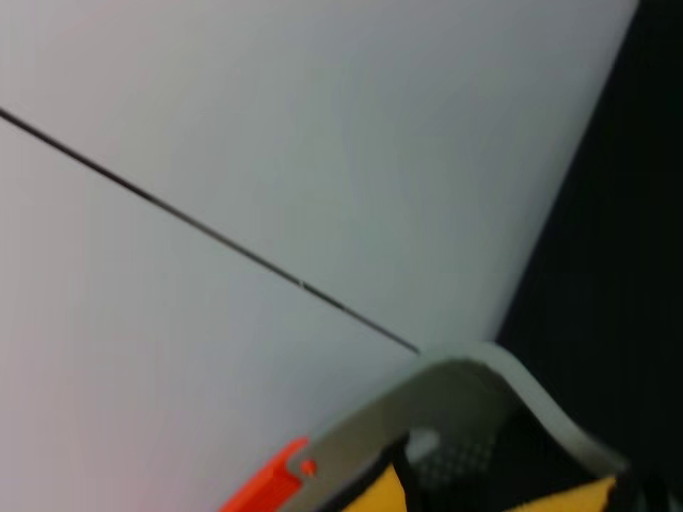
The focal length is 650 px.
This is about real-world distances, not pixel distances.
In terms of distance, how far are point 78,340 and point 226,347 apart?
0.333ft

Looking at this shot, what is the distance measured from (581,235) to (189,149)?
0.328 meters

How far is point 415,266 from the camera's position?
55.2 centimetres

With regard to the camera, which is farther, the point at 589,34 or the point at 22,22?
the point at 589,34

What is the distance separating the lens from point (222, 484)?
481mm

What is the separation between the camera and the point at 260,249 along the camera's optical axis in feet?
1.579

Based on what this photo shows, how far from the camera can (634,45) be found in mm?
595

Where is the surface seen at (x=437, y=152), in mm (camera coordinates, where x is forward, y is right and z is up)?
(552, 87, 91)

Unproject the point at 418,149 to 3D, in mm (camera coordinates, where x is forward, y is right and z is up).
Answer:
(543, 70, 91)

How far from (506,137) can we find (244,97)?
24.8 cm

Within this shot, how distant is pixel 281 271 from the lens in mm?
493

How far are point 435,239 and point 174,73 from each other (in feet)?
0.830

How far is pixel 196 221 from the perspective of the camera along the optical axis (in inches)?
17.97

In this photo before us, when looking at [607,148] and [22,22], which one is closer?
[22,22]

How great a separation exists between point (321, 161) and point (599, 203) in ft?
0.781

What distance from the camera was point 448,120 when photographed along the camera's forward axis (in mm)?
554

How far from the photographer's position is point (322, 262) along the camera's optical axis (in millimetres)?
507

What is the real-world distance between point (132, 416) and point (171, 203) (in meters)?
0.148

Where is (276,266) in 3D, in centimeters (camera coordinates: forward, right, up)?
(48.8, -4.3, -0.6)

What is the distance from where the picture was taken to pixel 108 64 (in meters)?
0.422
